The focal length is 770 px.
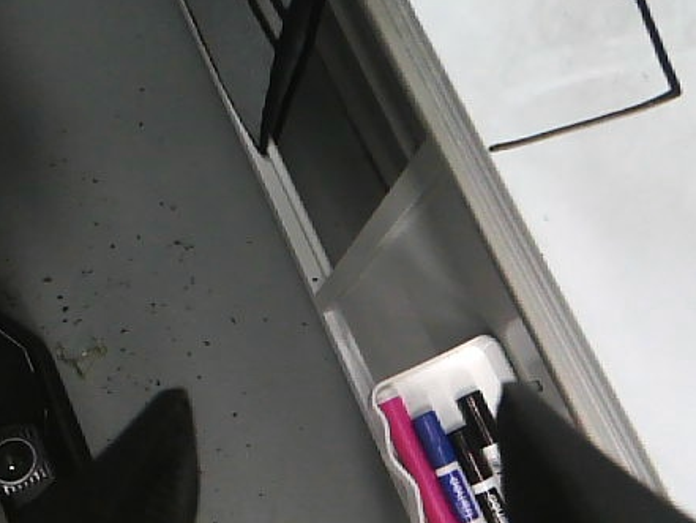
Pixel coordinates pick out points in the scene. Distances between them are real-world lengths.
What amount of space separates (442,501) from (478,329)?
0.335 feet

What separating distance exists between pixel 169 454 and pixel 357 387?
2.036 ft

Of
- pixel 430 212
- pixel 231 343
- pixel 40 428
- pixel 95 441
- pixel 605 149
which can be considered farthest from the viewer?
pixel 231 343

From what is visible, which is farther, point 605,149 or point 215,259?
point 215,259

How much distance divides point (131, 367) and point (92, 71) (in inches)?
18.33

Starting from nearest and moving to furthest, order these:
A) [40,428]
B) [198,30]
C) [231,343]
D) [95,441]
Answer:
[198,30] < [40,428] < [95,441] < [231,343]

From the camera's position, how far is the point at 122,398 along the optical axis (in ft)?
3.46

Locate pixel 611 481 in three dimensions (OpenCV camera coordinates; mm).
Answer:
(29, 24, 85)

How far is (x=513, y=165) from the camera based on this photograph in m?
0.32

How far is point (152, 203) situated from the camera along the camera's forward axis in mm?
1150

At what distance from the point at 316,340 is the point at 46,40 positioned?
623 millimetres

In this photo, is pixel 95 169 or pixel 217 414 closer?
pixel 217 414

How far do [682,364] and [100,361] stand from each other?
903mm

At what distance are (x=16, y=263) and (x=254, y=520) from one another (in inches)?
18.89

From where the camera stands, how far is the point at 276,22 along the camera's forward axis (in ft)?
1.83

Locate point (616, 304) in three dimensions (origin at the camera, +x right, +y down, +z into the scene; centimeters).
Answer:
(10.5, 1.7, 30.4)

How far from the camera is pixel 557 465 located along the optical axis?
0.09 m

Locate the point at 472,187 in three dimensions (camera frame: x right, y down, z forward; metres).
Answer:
(0.054, -0.032, 0.331)

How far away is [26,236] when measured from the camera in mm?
1096

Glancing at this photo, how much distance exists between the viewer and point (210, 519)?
1.03 meters

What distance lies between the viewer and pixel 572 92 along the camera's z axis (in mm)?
306

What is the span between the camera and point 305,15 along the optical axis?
0.53 meters

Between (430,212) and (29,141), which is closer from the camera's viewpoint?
(430,212)
